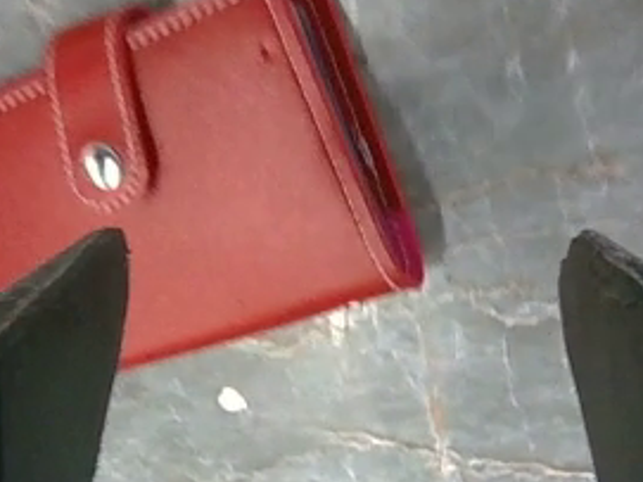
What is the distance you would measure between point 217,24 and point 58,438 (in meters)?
0.102

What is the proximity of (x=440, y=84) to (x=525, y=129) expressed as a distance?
0.82 inches

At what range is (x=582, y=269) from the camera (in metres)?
0.137

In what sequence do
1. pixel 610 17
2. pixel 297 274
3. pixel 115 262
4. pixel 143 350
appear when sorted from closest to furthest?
1. pixel 115 262
2. pixel 610 17
3. pixel 297 274
4. pixel 143 350

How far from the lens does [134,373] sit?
0.829 feet

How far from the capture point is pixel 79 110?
0.207m

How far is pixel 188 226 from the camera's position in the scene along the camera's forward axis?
0.689 feet

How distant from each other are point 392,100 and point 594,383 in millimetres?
91

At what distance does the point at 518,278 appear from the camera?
0.687 feet

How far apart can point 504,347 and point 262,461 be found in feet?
0.241

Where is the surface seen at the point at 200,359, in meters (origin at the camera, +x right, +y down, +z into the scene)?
(-0.031, 0.030, 0.244)

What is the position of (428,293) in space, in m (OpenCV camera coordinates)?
(0.025, 0.012, 0.218)

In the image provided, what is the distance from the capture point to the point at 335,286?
20.4cm

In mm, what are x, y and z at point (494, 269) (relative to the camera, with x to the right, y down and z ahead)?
(39, 6, 210)

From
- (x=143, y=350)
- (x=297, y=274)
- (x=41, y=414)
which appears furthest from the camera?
(x=143, y=350)

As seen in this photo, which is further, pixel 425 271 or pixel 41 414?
pixel 425 271

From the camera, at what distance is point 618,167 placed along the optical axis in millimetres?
194

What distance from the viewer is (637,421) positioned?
0.372 ft

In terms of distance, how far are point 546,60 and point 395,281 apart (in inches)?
2.23

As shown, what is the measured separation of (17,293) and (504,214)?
0.118 metres

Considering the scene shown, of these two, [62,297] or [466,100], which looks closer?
[62,297]

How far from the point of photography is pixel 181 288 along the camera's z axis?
21.6 centimetres

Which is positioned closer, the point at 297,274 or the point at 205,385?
the point at 297,274
